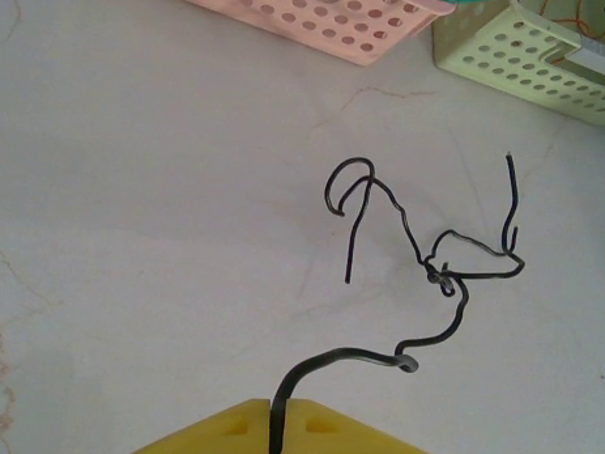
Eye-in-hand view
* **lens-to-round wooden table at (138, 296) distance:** not in view
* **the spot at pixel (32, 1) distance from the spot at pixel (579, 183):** 43.2 cm
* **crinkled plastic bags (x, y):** not in view
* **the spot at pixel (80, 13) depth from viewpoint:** 28.8 cm
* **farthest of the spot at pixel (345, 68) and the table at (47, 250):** the spot at pixel (345, 68)
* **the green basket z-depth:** 38.7 cm
